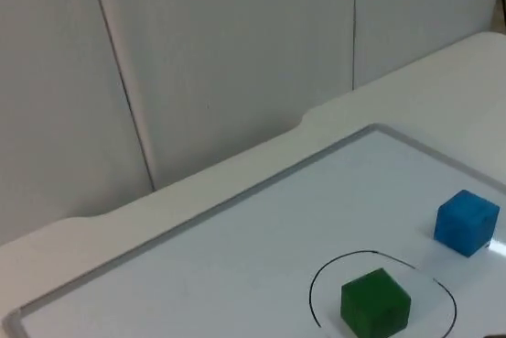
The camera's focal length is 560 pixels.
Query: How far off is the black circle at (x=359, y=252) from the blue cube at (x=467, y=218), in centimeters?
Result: 12.7 cm
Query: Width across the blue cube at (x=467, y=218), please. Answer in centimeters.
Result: 7.2 cm
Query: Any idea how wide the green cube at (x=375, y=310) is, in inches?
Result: 2.6 in
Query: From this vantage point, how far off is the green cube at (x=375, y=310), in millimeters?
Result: 530 mm
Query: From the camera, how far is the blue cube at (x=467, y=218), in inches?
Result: 24.6 in
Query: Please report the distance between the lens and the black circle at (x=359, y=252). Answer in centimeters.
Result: 66.0 cm
